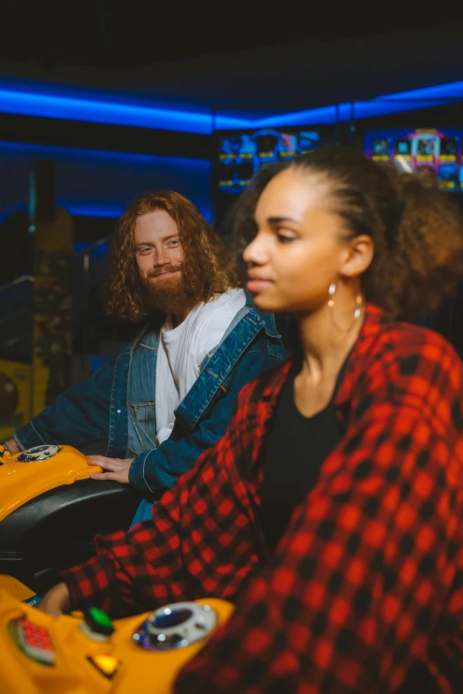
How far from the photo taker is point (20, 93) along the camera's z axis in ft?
24.1

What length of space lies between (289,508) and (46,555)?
79cm

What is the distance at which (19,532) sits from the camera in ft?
5.60

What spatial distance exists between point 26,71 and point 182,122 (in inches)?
101

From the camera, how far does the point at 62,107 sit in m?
7.91

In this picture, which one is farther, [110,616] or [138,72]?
[138,72]

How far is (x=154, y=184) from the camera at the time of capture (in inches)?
366

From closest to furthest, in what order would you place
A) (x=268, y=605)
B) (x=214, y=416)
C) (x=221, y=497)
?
(x=268, y=605) → (x=221, y=497) → (x=214, y=416)

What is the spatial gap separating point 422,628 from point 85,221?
315 inches

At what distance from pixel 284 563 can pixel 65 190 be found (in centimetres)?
835

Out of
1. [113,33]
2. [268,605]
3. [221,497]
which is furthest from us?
[113,33]

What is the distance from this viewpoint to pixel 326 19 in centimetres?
432

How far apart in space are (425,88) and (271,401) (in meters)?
6.50

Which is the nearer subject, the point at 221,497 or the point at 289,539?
the point at 289,539

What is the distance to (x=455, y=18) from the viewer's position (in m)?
4.18

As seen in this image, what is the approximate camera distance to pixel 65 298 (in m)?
4.96

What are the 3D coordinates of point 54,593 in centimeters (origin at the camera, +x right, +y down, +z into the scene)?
(-27, 38, 124)

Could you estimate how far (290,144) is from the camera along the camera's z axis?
6.40m

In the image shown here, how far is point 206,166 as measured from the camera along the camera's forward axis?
968 cm

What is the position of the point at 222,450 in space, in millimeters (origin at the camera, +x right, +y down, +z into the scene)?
(-15, 165, 1281)

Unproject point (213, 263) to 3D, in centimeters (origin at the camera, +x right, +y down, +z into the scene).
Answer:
(-4, -21, 201)

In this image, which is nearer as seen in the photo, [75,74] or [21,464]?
[21,464]

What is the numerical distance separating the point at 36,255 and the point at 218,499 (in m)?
3.87
